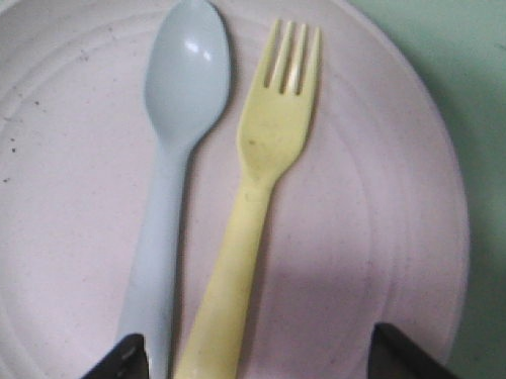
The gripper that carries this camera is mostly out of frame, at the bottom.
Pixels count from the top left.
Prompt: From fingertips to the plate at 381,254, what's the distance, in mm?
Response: 80mm

